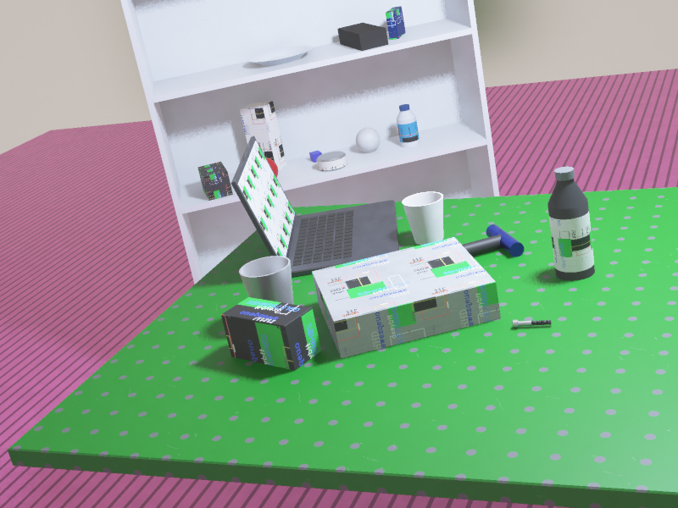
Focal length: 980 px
the box near [271, 333] distance from viewpoint = 1.45 m
viewer distance to the laptop near [310, 230] = 1.98 m
pixel [489, 317] camera depth = 1.48 m
3D dist pixel [454, 158] to the cup near [269, 284] = 1.58 m
3D distance between the box near [271, 333] and the laptop near [310, 230] = 0.56 m
3D dist the bottle near [570, 228] to pixel [313, 224] = 0.64 m
the bottle near [570, 228] camera depth = 1.53 m
